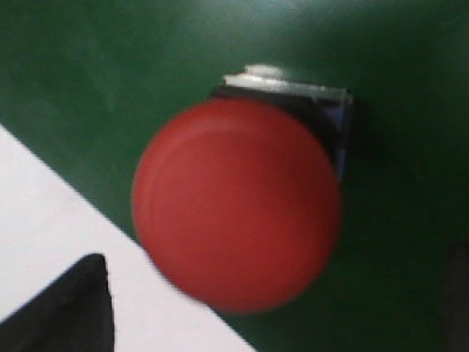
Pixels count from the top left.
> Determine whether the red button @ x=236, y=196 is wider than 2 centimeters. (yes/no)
Yes.
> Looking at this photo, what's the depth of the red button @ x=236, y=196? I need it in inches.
About 4.0 inches from the camera.
